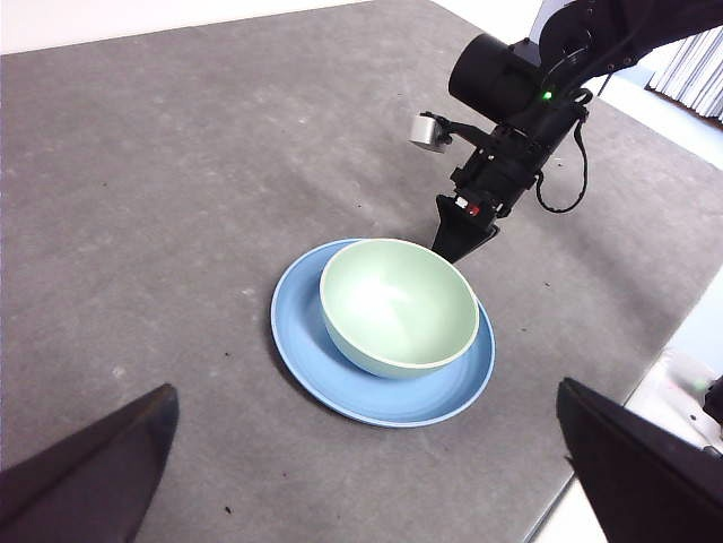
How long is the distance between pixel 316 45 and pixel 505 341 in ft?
1.965

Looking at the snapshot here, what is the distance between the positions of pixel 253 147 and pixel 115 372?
0.327 m

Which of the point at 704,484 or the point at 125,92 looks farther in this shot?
the point at 125,92

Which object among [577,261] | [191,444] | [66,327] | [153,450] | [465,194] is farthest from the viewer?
[577,261]

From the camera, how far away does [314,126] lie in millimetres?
682

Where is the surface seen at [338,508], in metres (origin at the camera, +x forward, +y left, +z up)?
(0.358, 0.022, -0.164)

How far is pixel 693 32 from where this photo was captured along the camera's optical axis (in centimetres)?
35.8

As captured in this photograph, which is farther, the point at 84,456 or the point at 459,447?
the point at 459,447

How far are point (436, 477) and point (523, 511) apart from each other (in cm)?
6.8

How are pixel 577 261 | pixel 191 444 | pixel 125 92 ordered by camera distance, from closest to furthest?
1. pixel 191 444
2. pixel 577 261
3. pixel 125 92

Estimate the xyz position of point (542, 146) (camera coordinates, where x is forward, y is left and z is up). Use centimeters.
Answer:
(44.4, -14.9, 10.9)

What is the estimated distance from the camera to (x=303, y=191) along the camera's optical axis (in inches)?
23.06

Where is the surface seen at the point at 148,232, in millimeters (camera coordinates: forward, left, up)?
(494, 213, 38)

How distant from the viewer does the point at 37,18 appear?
644 mm

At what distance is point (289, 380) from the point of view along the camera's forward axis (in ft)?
1.371

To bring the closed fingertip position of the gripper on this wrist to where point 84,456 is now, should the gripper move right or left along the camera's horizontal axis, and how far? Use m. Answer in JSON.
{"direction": "left", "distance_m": 0.050}

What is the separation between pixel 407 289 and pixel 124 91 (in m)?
0.447

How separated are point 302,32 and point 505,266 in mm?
560

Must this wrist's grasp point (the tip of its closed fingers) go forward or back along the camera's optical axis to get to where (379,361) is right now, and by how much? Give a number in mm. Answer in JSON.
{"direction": "forward", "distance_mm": 263}

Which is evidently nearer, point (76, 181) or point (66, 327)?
point (66, 327)

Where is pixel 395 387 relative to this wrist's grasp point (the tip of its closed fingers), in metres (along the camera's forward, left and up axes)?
(0.304, -0.020, -0.066)

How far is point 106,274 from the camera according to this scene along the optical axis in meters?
0.451

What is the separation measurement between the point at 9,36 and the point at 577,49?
2.173 ft

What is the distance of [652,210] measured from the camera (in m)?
0.715

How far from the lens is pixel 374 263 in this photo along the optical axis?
0.478 metres

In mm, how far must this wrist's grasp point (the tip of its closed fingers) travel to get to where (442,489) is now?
296

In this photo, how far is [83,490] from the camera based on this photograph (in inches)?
3.47
